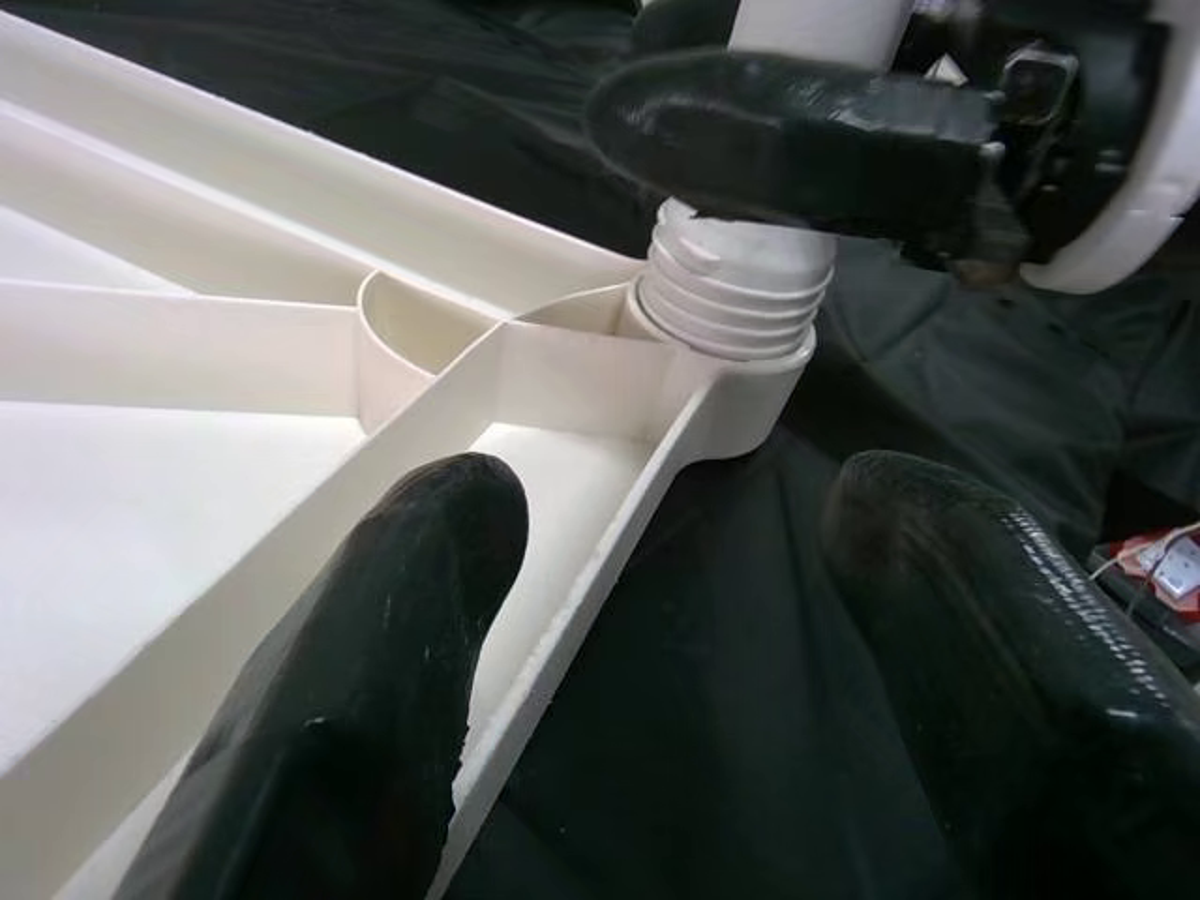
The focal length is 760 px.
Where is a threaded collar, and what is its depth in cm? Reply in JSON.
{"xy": [737, 297], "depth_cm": 18.5}
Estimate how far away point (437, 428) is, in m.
0.178
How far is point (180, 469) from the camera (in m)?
0.170
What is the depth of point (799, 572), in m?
0.209
